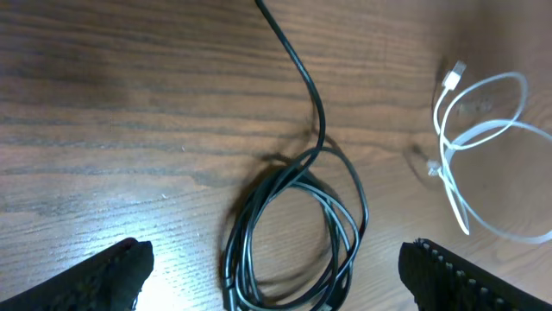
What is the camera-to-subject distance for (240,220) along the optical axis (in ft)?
0.62

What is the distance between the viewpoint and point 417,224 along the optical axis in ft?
1.04

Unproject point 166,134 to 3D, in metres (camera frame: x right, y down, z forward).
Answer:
(-0.068, -0.013, 0.169)

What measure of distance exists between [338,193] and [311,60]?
11.6 centimetres

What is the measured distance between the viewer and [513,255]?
0.48 meters

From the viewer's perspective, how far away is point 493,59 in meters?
0.36

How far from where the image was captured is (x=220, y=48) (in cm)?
17.8

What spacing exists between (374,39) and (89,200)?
0.809 ft

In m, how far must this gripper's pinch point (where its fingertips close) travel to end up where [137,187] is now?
0.11

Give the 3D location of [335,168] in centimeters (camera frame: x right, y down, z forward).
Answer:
(4.9, 1.0, 24.2)

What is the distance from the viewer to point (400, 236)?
1.001ft

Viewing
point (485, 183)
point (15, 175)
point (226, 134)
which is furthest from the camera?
point (485, 183)

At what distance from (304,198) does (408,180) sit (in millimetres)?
136

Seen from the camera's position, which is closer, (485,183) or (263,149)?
(263,149)

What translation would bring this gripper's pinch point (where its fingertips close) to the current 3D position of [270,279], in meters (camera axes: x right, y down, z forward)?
(-0.005, 0.065, 0.128)

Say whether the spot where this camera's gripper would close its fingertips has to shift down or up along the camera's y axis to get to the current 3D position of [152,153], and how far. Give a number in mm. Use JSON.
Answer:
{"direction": "up", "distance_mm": 35}

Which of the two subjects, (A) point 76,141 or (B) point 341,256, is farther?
(B) point 341,256

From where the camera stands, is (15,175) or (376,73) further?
(376,73)

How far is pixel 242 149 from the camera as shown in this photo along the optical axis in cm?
19.6

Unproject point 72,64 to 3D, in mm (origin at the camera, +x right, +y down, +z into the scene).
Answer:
(-105, -47, 141)

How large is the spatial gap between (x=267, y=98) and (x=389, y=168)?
15.3 centimetres

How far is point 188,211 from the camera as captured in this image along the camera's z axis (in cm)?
18.2

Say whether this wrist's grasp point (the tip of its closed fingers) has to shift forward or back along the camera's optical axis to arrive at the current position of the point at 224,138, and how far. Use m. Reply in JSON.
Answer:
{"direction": "forward", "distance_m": 0.093}

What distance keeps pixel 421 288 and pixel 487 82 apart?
0.37 m

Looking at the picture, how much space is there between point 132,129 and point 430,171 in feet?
0.99

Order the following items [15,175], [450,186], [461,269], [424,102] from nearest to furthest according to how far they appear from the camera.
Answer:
[461,269], [15,175], [424,102], [450,186]

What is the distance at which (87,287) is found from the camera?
7.1 centimetres
